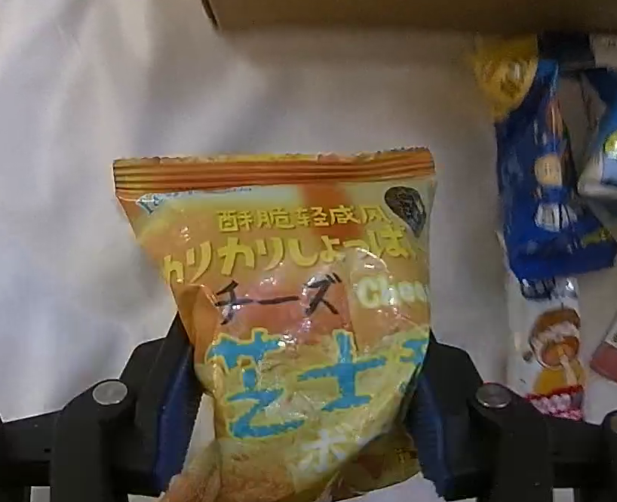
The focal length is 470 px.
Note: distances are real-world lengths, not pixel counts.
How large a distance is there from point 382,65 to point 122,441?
185 millimetres

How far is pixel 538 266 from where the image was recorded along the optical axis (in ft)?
0.527

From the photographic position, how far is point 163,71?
0.190 metres

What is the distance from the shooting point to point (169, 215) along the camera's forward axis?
0.342 feet

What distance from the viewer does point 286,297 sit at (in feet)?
0.310

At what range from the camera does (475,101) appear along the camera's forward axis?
0.656ft

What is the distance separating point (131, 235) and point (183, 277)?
4.01 inches

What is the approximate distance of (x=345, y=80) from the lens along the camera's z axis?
19.7cm

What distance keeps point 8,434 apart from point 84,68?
17.5 cm

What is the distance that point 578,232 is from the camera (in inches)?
6.59

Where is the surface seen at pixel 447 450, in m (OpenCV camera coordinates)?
(0.024, 0.035, 0.073)

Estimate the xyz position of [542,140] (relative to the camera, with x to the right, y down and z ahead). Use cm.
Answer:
(8.9, -4.0, 15.7)

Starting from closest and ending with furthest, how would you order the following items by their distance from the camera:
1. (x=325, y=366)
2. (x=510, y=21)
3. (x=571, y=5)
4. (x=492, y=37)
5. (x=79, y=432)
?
(x=79, y=432) → (x=325, y=366) → (x=571, y=5) → (x=510, y=21) → (x=492, y=37)

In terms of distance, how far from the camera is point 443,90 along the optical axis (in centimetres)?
19.9

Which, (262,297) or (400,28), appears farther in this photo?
(400,28)

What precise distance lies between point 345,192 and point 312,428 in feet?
0.180

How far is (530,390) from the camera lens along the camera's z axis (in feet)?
0.564

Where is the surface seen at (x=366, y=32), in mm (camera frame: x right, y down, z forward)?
(28, -101, 198)

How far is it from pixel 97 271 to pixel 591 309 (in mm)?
225

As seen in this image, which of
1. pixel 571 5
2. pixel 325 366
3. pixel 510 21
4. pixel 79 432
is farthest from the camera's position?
pixel 510 21

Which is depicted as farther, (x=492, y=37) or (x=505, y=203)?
(x=492, y=37)

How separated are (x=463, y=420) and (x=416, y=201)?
0.189 feet

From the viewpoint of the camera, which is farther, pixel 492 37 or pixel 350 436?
pixel 492 37
